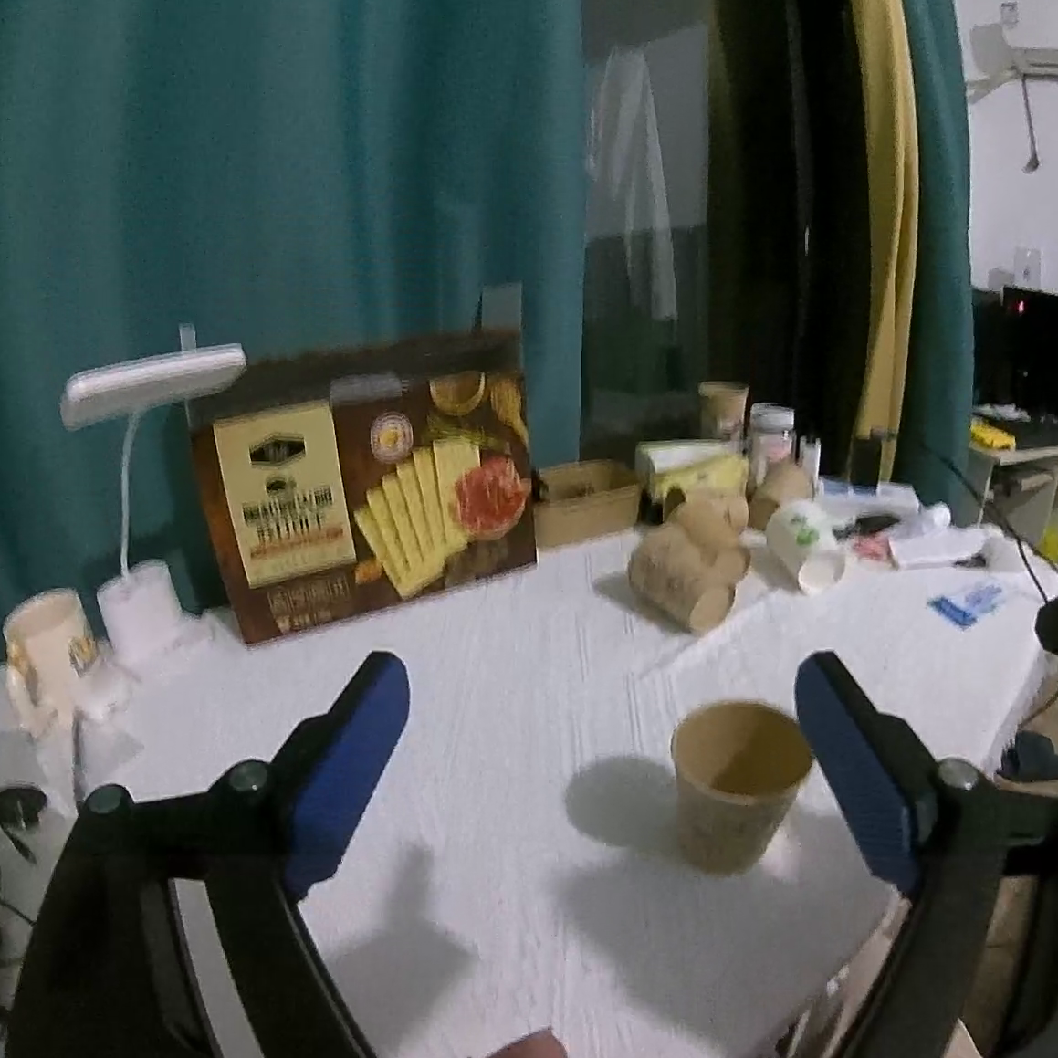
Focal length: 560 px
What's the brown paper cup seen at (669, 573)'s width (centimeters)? I'd say 6.0 cm.
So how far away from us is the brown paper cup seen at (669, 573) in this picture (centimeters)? Approximately 50.3 cm.
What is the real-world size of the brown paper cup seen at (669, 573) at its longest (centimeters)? Around 10.4 cm, longest side.
